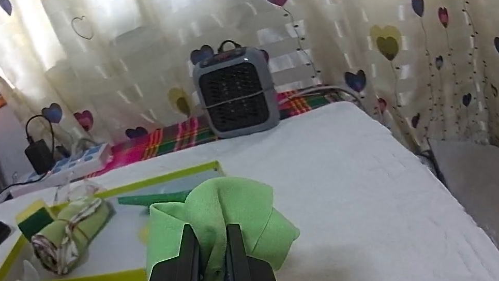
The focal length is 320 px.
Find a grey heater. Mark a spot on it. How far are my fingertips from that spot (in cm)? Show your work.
Where the fingertips would meet: pixel (209, 241), depth ≈ 12.9 cm
Grey heater: pixel (233, 83), depth ≈ 46.5 cm
Forward = object depth - fingertip depth = 46.5 - 12.9 = 33.6 cm
Right of the fingertips ≈ 3.9 cm
Down from the fingertips ≈ -14.1 cm
Distance = √(forward² + right² + down²) = √(33.6² + 3.9² + (-14.1)²) = 36.6 cm
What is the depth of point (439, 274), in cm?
17.6
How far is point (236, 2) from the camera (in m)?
0.535
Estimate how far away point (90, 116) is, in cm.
66.6
